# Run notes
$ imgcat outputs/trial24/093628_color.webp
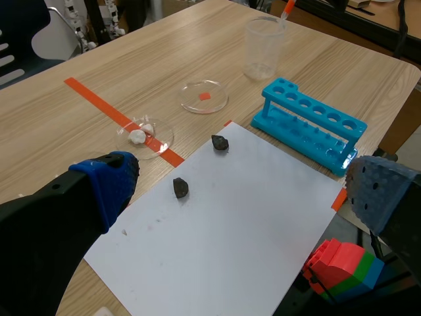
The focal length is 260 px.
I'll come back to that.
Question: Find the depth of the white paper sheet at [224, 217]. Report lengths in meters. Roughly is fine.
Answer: Approximately 0.33m.

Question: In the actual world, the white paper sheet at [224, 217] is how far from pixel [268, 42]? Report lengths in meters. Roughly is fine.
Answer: Approximately 0.32m.

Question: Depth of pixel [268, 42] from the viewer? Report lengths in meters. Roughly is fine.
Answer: Approximately 0.46m.

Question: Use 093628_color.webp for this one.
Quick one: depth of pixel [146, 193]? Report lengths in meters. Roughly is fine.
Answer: Approximately 0.35m.

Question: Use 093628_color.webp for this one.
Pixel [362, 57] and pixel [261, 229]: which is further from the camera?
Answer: Pixel [362, 57].

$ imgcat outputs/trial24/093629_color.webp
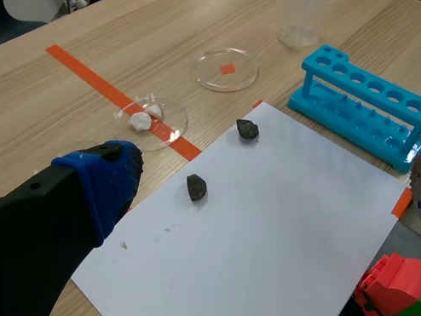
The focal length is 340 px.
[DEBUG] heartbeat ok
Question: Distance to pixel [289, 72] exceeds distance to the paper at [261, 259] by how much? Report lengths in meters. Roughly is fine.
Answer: Approximately 0.17m.

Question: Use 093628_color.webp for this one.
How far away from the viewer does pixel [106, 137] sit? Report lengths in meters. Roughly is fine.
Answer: Approximately 0.42m.

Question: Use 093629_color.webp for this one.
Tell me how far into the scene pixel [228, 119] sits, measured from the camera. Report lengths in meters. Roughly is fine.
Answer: Approximately 0.42m.

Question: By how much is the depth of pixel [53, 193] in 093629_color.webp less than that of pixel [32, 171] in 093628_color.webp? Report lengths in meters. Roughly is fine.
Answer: 0.29m.

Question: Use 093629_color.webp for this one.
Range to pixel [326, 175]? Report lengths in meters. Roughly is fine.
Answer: Approximately 0.36m.

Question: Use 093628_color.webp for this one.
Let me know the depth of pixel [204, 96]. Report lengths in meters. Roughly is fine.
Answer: Approximately 0.49m.

